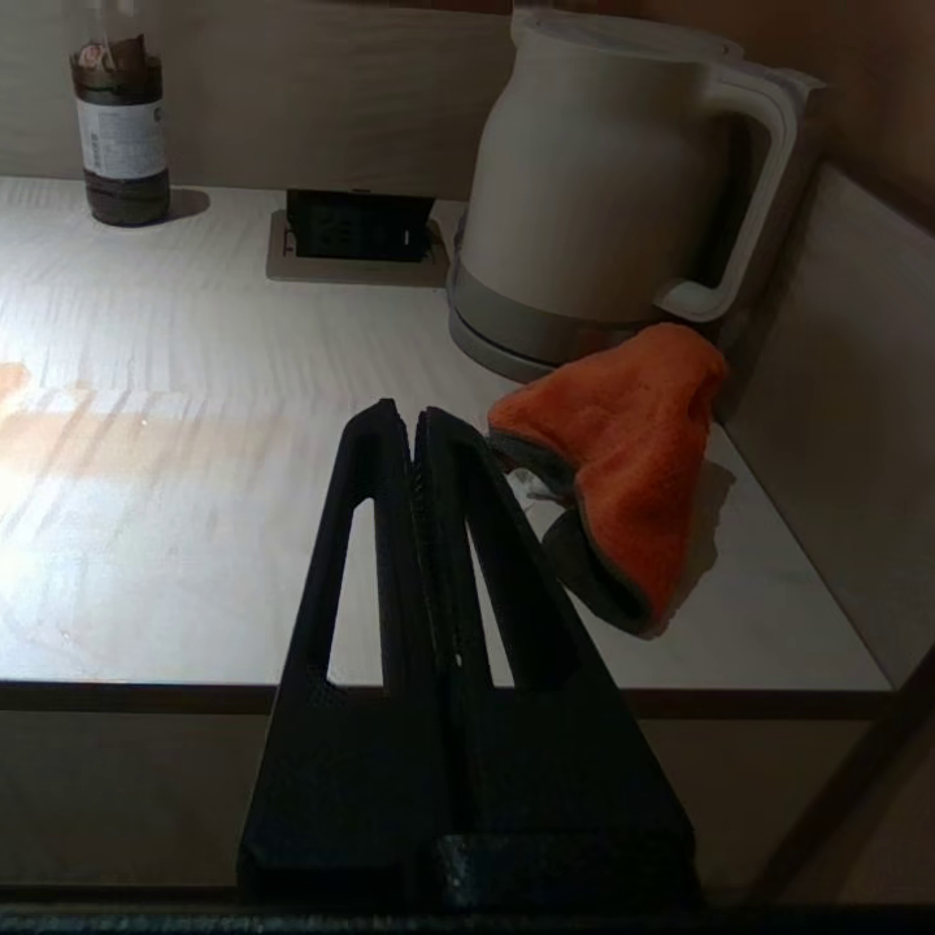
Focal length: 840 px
### the white label @ (120,127) broader than 2.8 centimeters
yep

### Tell me: the white label @ (120,127) or the fluffy orange microfibre cloth, which is nearer the camera? Answer in a sentence.
Out of the white label @ (120,127) and the fluffy orange microfibre cloth, closest to the camera is the fluffy orange microfibre cloth.

